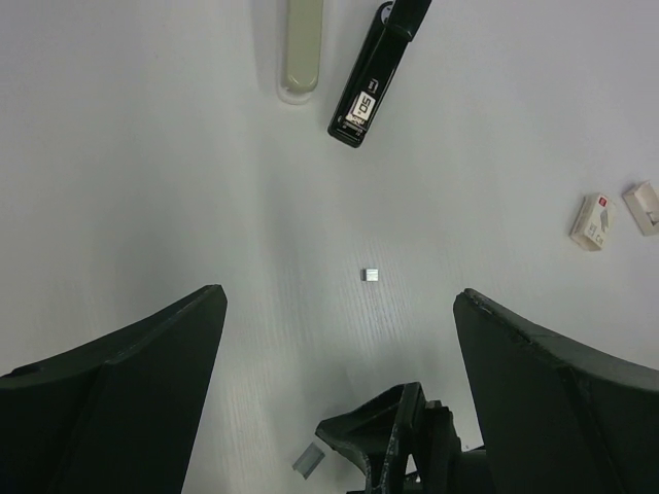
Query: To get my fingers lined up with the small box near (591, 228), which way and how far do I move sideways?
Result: 25.9 centimetres right
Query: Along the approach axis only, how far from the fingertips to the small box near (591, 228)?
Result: 19.8 centimetres
